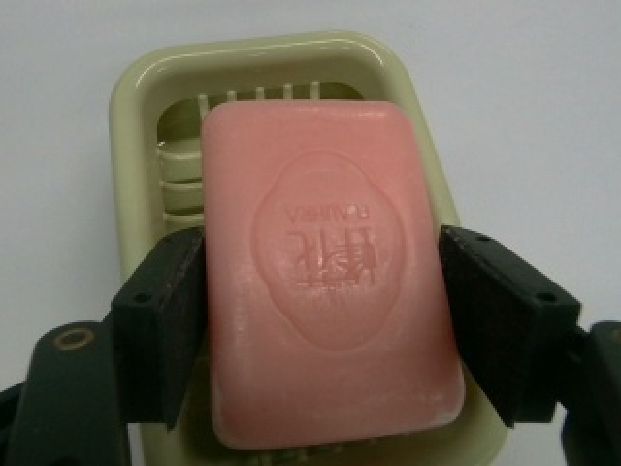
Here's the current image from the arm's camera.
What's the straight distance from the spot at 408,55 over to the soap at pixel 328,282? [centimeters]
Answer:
About 12.0 cm.
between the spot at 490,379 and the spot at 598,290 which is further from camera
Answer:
The spot at 598,290.
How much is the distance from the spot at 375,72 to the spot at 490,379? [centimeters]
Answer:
About 8.7 cm.
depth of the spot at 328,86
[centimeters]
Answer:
About 13.2 cm.
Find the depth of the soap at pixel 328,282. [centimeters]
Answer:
About 8.0 cm.
